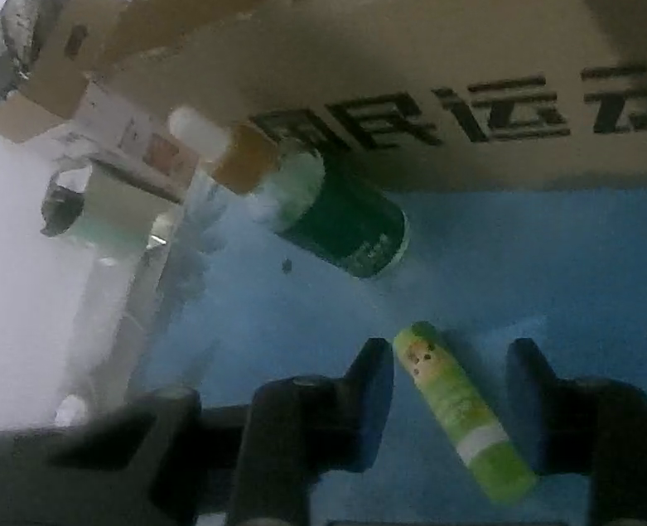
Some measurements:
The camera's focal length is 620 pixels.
- Tell me how far it is between the surface at [40, 75] and the surface at [209, 138].
[A] 64.2 cm [B] 17.9 cm [C] 121.6 cm [D] 33.8 cm
- C
- Give me the range from the camera to the surface at [209, 138].
[A] 2.5 cm [B] 19.3 cm [C] 4.9 cm [D] 9.7 cm
- B
- Estimate the distance between the camera and the surface at [557, 208].
[A] 38.5 cm [B] 21.0 cm
- B
